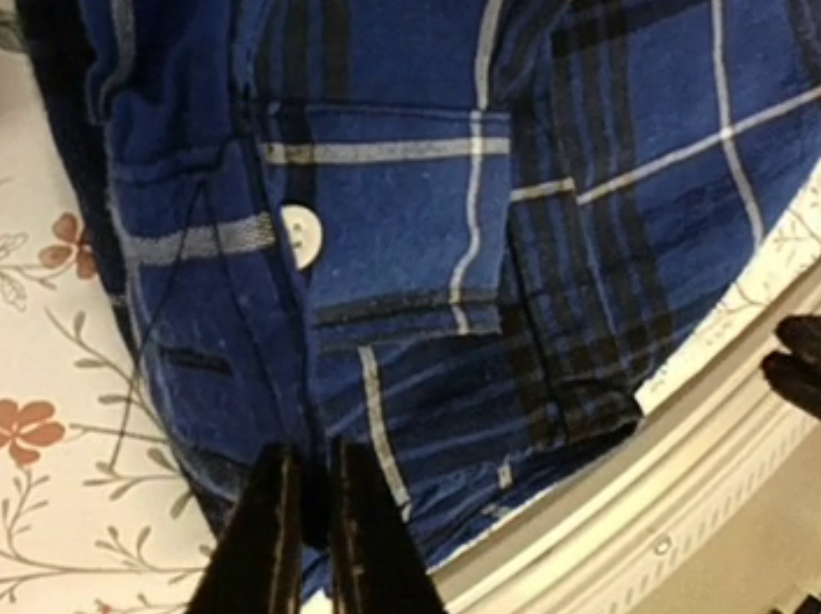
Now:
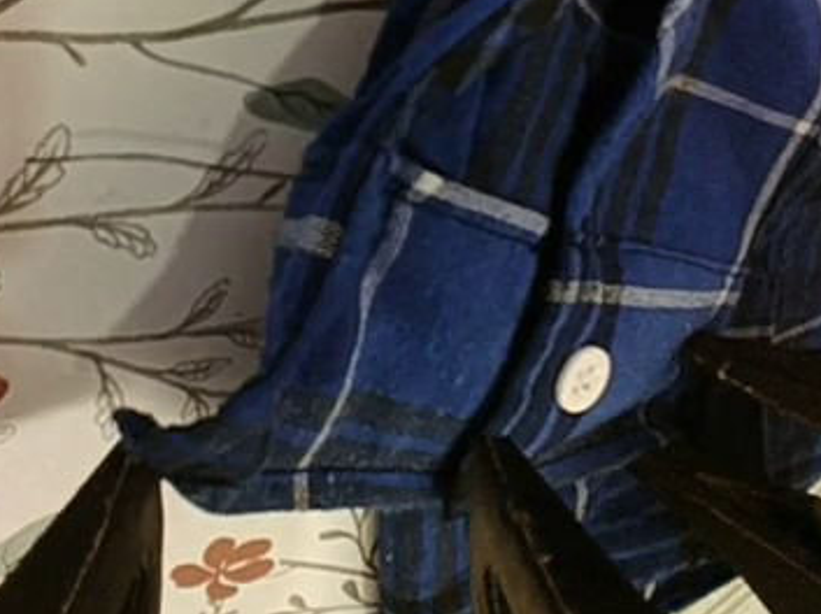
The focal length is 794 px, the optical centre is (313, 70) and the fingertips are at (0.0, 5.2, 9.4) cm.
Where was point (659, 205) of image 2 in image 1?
[346, 65]
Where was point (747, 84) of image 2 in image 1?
out of view
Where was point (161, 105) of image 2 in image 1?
out of view
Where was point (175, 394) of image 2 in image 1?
out of view
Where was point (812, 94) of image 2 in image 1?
out of view
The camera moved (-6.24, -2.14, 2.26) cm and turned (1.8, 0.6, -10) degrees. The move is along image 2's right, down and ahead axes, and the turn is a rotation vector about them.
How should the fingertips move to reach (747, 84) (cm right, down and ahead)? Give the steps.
In image 1: out of view, so can't triangulate
Estimated depth ≈ 13.8 cm
Right of the camera ≈ 8.4 cm
Down from the camera ≈ 0.3 cm
From the fingertips = (right, down, depth) − fingertips = (8.4, 0.3, 13.8) − (0.0, 5.2, 9.4) = (8.4, -4.9, 4.4) cm
Between the fingers? no
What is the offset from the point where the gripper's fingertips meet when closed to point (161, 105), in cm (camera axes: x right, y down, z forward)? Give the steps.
In image 1: out of view, so can't triangulate
Estimated depth ≈ 9.9 cm
Right of the camera = (x − centre x) × depth ÷ focal length = (161 − 313) × 9.9 ÷ 794 = -1.9 cm
Down from the camera = (y − centre y) × depth ÷ focal length = (105 − 70) × 9.9 ÷ 794 = 0.4 cm
From the fingertips = (right, down, depth) − fingertips = (-1.9, 0.4, 9.9) − (0.0, 5.2, 9.4) = (-1.9, -4.8, 0.5) cm
Between the fingers? no
